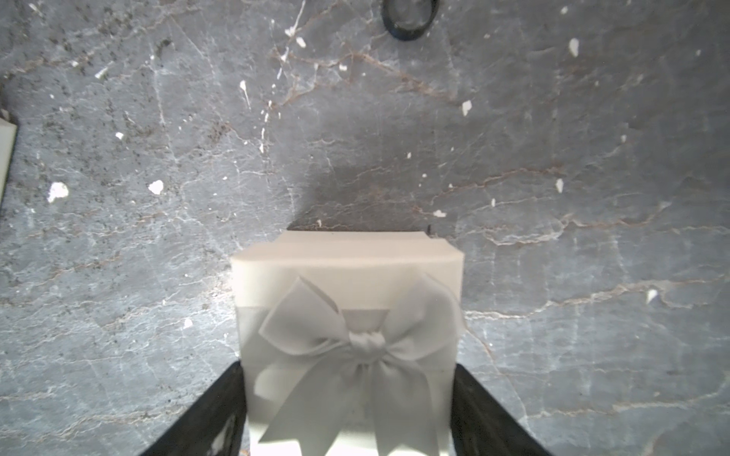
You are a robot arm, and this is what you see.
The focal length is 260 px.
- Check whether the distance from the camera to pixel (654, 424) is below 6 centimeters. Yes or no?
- No.
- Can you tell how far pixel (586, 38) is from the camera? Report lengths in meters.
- 0.114 meters.
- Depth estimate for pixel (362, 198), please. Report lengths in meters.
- 0.130 meters.
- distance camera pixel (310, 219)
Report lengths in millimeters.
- 133 millimeters.
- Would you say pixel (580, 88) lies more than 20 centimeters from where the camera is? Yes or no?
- No.
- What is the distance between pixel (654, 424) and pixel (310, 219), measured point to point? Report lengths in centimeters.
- 23.6 centimeters.
